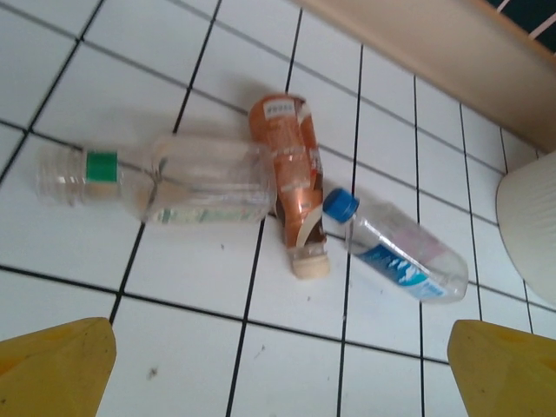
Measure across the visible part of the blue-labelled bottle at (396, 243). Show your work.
Physical size ≈ 6.1 cm
Endpoints: (378, 271), (413, 220)
Size in pixels = √((413 - 378)² + (271 - 220)²) = 62 px
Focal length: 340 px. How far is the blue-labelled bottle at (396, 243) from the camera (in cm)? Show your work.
Distance from the camera = focal length · physical size / size in pixels = 340 · 6.1 / 62 = 33.5 cm
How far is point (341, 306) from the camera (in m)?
0.330
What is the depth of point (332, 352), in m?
0.310
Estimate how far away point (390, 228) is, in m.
0.328
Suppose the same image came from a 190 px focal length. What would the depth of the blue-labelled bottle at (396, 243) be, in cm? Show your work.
Distance from the camera = focal length · physical size / size in pixels = 190 · 6.1 / 62 = 18.7 cm
